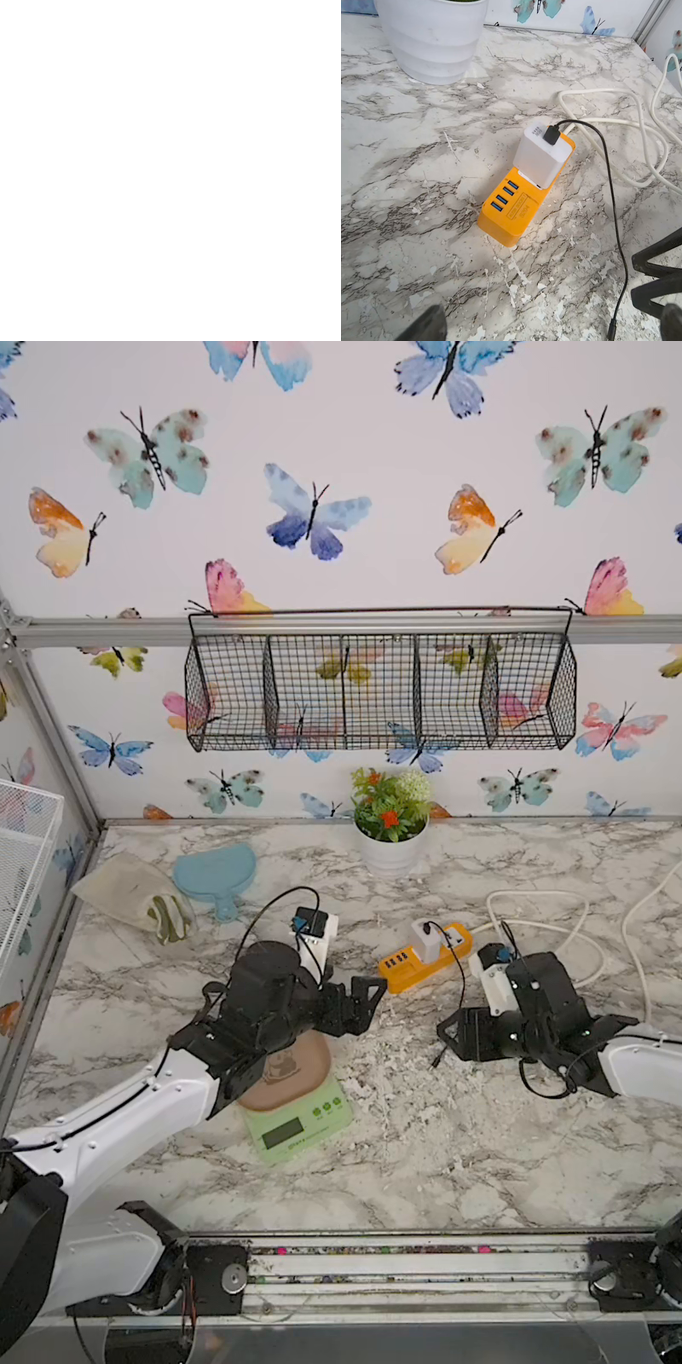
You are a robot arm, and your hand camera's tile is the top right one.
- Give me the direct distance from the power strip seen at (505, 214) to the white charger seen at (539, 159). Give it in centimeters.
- My estimate is 6 centimeters.
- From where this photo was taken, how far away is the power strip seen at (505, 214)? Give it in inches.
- That's 10 inches.
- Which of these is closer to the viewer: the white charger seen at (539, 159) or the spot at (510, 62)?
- Pretty sure it's the white charger seen at (539, 159).
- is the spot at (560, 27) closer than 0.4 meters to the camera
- no
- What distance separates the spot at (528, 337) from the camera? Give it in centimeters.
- Close to 22 centimeters.
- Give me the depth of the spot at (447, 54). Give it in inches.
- Somewhere near 12 inches.
